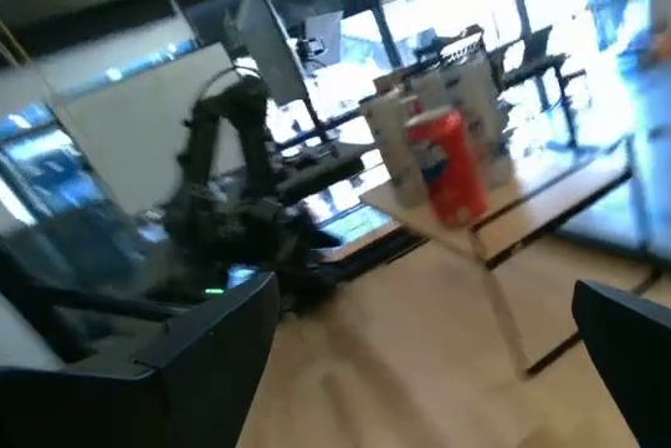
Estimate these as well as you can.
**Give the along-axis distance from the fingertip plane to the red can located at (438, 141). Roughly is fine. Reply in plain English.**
Estimated 12 inches.

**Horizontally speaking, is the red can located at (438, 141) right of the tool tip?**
Yes

